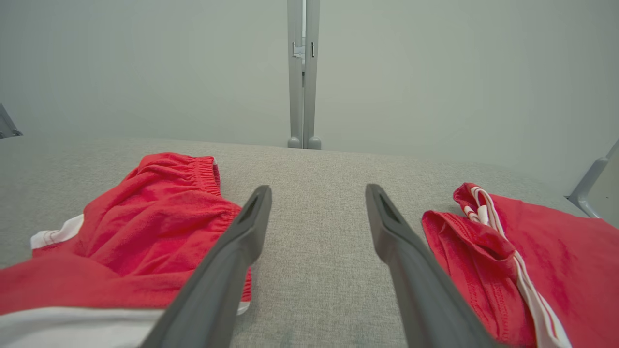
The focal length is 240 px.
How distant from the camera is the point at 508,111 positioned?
0.585 m

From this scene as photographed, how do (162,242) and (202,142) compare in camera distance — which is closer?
(162,242)

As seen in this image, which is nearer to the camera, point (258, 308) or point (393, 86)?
point (258, 308)

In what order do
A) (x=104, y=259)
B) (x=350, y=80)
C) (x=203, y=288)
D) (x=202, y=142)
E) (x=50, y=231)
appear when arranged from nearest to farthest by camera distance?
(x=203, y=288) → (x=104, y=259) → (x=50, y=231) → (x=202, y=142) → (x=350, y=80)

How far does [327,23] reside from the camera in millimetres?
491

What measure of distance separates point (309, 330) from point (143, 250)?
0.127 m

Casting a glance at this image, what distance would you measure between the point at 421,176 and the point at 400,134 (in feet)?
1.027

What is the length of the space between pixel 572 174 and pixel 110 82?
137.3 centimetres

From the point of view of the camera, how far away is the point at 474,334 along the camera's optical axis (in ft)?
0.169

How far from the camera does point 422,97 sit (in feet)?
1.857

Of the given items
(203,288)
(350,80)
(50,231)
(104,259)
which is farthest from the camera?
(350,80)

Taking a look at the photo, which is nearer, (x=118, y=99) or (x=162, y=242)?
(x=162, y=242)

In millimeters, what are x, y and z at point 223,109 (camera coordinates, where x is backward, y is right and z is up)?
(-596, -217, 165)

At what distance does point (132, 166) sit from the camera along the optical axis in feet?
1.081

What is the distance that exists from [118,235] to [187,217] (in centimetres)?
4.5

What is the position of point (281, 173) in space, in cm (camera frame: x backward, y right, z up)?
(-32.3, -3.7, 0.1)

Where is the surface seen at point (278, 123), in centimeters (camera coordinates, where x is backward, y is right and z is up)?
(-61.0, -7.9, 13.2)

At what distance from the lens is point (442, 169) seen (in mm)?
361

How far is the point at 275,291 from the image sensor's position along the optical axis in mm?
182

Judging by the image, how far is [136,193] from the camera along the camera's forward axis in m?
0.204

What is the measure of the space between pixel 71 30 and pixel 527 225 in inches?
35.31

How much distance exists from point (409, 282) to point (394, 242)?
0.014 metres

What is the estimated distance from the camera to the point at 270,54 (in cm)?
52.2
